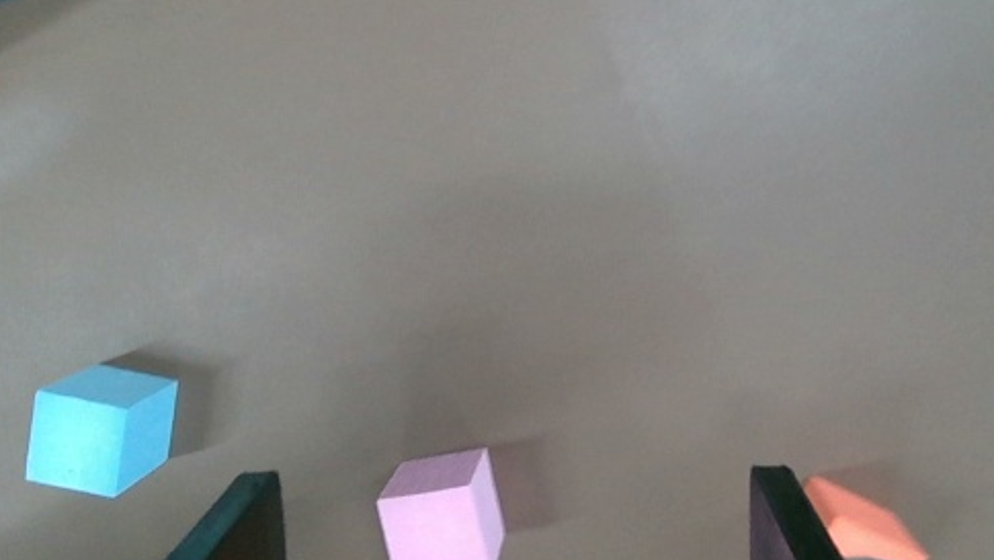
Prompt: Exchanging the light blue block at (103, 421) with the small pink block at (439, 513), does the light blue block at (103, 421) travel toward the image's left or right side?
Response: Right.

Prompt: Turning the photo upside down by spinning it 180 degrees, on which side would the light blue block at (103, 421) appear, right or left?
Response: Right.

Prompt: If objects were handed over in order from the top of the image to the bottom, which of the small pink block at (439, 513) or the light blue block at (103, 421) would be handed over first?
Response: The light blue block.

